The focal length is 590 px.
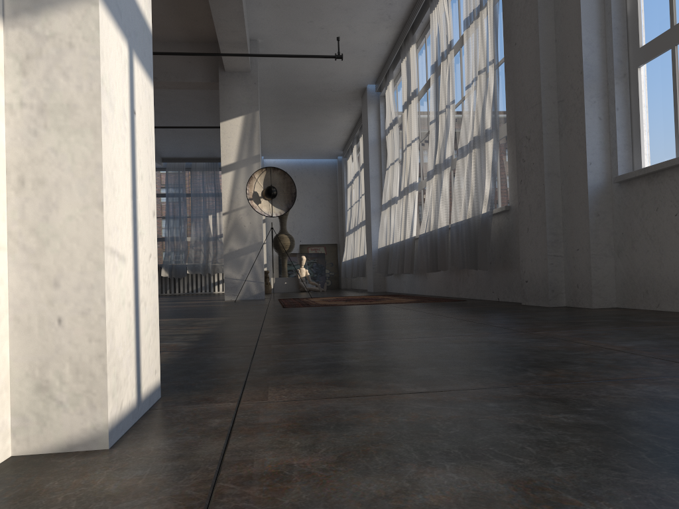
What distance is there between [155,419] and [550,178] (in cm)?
378

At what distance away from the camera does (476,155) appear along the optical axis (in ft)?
18.5

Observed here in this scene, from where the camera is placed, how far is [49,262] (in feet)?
2.86

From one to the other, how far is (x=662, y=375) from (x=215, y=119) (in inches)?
515

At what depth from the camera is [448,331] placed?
2618 mm

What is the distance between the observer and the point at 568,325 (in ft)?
8.93

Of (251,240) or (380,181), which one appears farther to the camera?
(380,181)

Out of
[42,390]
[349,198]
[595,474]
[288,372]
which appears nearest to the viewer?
[595,474]

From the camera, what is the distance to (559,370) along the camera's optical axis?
1459mm

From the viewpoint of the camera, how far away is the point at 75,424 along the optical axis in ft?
2.85

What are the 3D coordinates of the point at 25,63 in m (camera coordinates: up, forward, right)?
(0.30, 0.87, -0.50)

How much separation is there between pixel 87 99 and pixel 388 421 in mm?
696

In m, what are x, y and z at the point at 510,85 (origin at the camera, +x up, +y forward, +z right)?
(1.60, 5.14, 1.28)

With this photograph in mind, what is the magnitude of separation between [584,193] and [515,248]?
122 cm

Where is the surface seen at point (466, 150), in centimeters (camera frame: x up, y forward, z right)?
(122, 613, 106)

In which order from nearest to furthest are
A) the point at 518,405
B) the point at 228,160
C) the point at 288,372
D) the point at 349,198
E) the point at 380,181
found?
the point at 518,405 < the point at 288,372 < the point at 228,160 < the point at 380,181 < the point at 349,198

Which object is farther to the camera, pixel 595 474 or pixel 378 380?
pixel 378 380

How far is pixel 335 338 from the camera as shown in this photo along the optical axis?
8.06 ft

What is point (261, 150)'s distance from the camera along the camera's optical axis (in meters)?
16.5

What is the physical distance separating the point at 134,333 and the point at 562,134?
3.85 metres

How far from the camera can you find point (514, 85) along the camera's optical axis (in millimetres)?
4769

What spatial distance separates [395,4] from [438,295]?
13.1 ft

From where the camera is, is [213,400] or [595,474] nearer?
[595,474]
